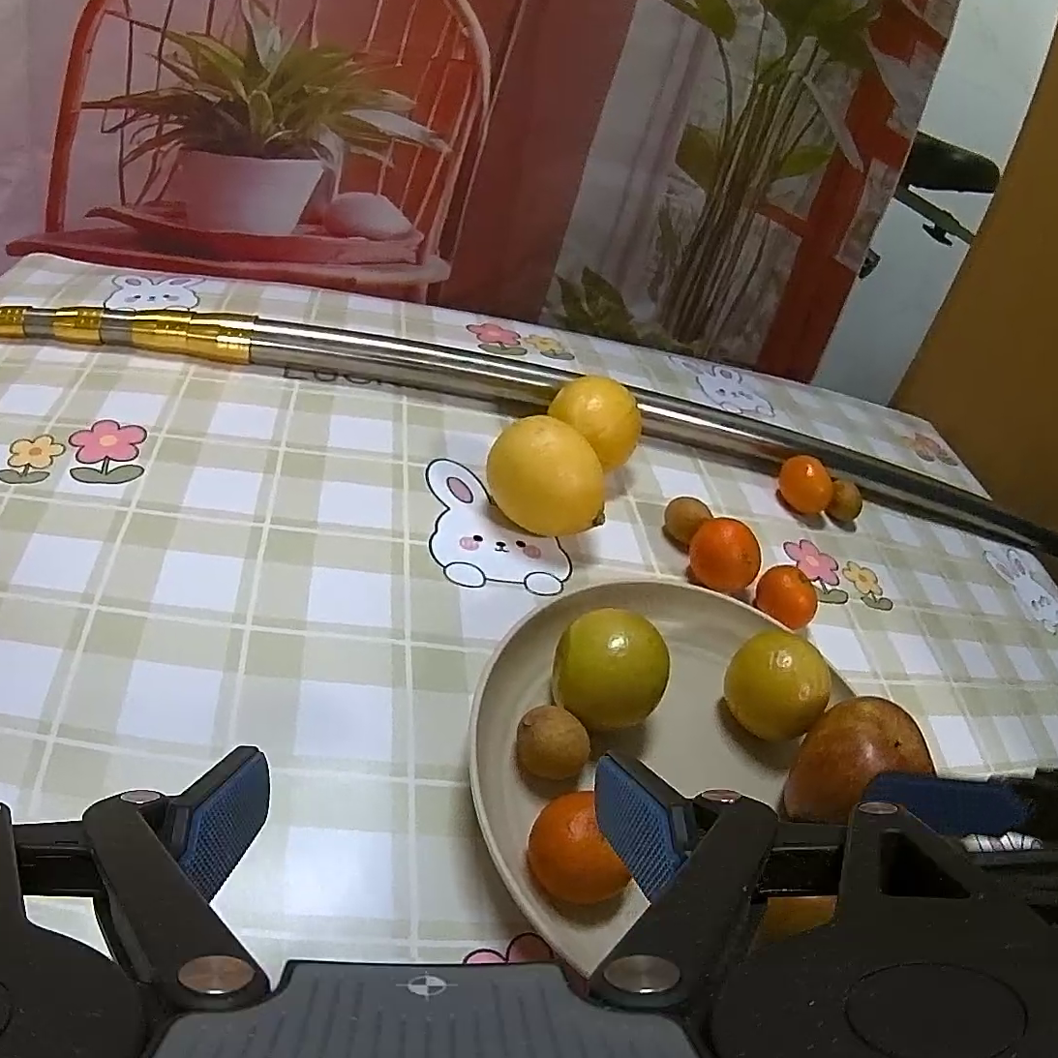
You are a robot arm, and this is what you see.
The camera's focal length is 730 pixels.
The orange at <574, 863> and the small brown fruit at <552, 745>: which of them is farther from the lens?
the small brown fruit

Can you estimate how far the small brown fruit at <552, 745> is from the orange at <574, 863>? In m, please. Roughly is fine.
0.05 m

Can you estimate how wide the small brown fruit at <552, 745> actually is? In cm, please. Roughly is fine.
3 cm

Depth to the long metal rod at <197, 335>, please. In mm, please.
412 mm

